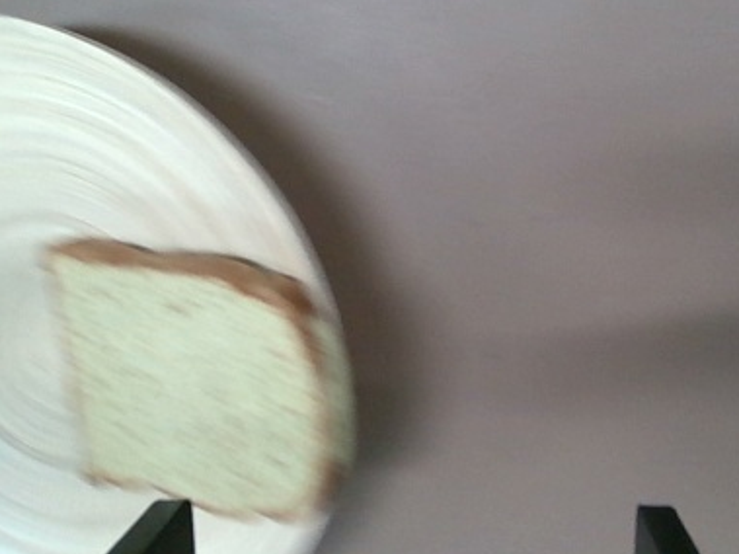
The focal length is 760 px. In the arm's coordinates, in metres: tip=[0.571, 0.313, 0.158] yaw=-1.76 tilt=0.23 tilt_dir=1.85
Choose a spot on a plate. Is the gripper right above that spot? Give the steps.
Plate: pixel (0, 135)
Going straight down, the gripper lands at: (520, 306)
Error right in the image ≈ -0.221 m
Error up in the image ≈ 0.073 m
Image right, in the arm's axes = (cos(yaw), sin(yaw)) = (cos(-1.76), sin(-1.76)) = (-0.188, -0.982)
Image up, in the arm's axes = (-sin(yaw), cos(yaw)) = (0.982, -0.188)
Move = error right × image right + error up × image up = -0.221 × (-0.188, -0.982) + 0.073 × (0.982, -0.188) = (0.113, 0.203) m
Target = tip + move = (0.571, 0.313) + (0.113, 0.203) = (0.684, 0.516) m
Distance to move = √(0.113² + 0.203²) = 0.232 m
Lined up (within 0.02 m)? 0.232 ≥ 0.02, so no
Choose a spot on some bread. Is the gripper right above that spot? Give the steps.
Bread: pixel (207, 361)
Going straight down, the gripper lands at: (520, 306)
Error right in the image ≈ -0.121 m
Error up in the image ≈ -0.016 m
Image right, in the arm's axes = (cos(yaw), sin(yaw)) = (cos(-1.76), sin(-1.76)) = (-0.188, -0.982)
Image up, in the arm's axes = (-sin(yaw), cos(yaw)) = (0.982, -0.188)
Move = error right × image right + error up × image up = -0.121 × (-0.188, -0.982) + (-0.016) × (0.982, -0.188) = (0.007, 0.122) m
Target = tip + move = (0.571, 0.313) + (0.007, 0.122) = (0.578, 0.435) m
Distance to move = √(0.007² + 0.122²) = 0.122 m
Lined up (within 0.02 m)? 0.122 ≥ 0.02, so no
